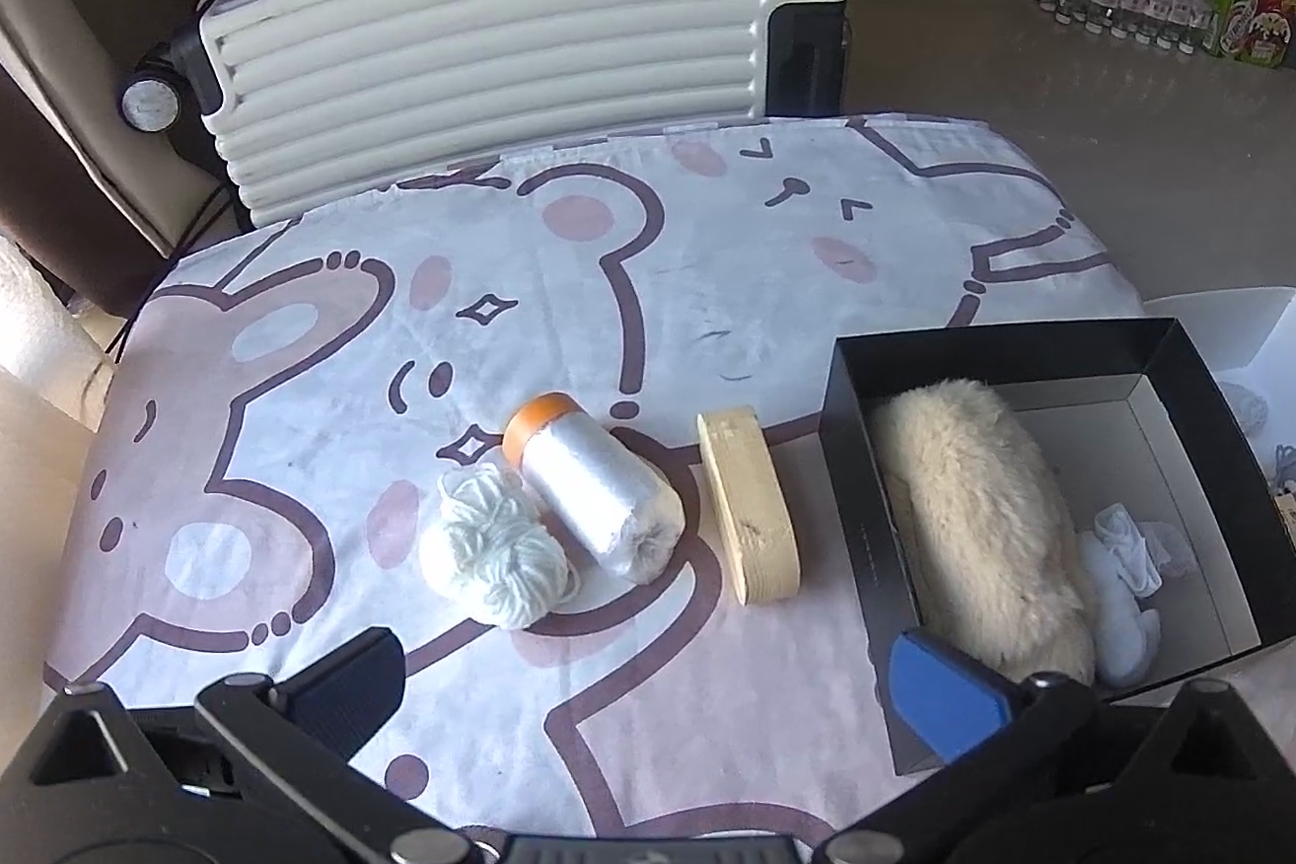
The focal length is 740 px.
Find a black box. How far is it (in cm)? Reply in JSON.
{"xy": [1188, 368], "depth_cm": 29.8}
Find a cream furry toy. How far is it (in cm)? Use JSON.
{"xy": [980, 504], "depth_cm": 25.0}
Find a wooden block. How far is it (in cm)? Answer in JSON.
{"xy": [749, 519], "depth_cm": 29.1}
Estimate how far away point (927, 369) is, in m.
0.324
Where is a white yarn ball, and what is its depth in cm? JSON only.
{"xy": [492, 558], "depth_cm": 29.6}
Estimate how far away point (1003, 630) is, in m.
0.235
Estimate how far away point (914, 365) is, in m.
0.322
